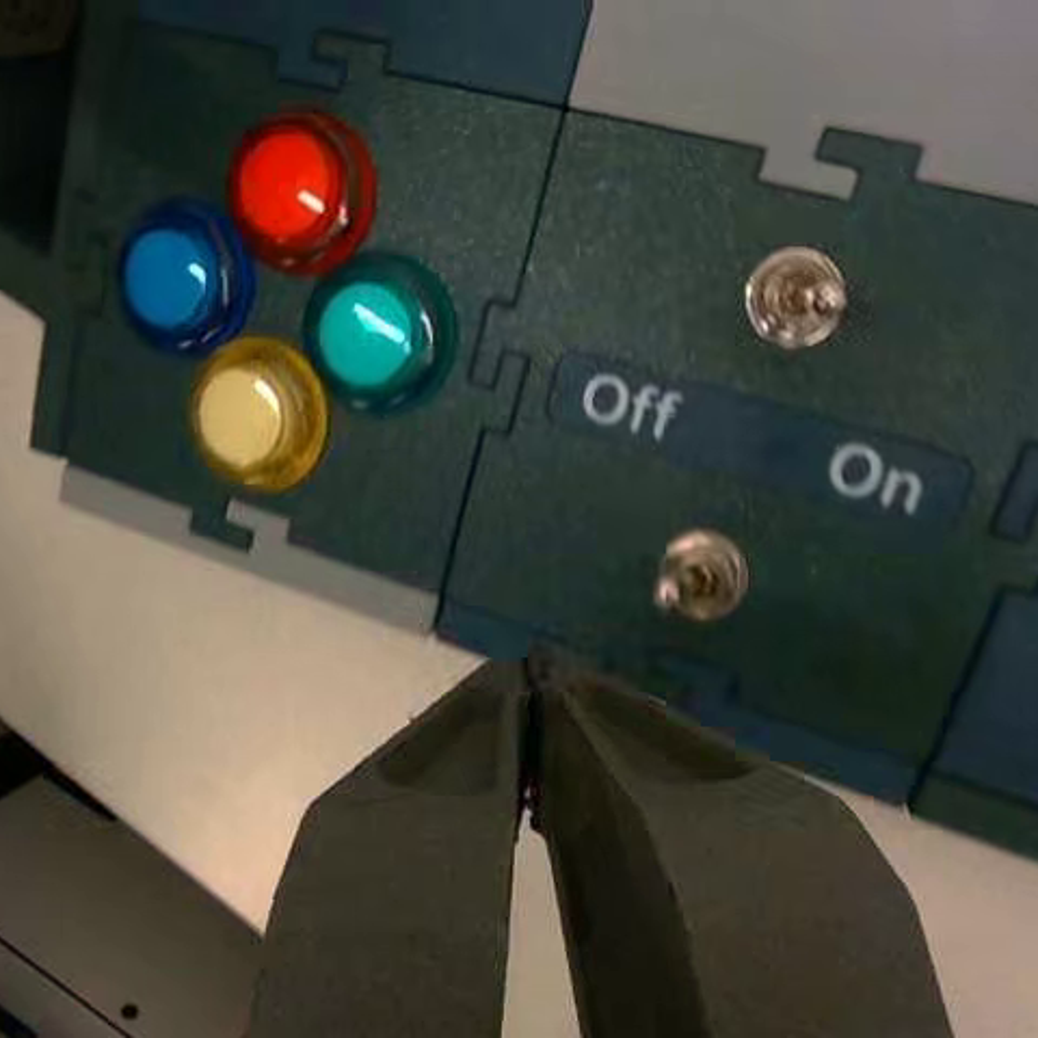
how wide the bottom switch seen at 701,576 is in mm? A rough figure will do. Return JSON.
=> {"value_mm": 17}
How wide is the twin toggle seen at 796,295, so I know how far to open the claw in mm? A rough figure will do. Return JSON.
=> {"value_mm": 17}
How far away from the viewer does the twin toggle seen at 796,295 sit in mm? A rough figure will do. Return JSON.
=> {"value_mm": 164}
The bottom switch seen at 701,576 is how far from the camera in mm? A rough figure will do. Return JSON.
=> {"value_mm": 178}
